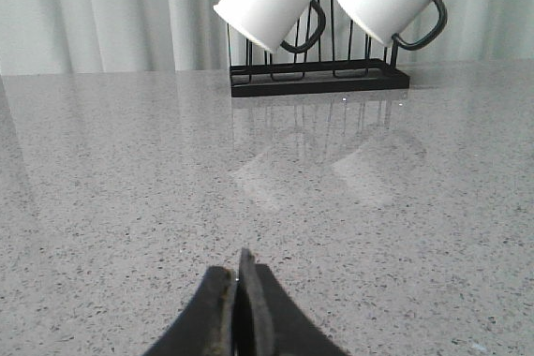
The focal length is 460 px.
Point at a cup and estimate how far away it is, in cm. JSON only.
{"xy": [382, 10], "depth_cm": 52.3}
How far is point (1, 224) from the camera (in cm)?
31.5
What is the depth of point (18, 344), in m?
0.21
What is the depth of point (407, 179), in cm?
34.9
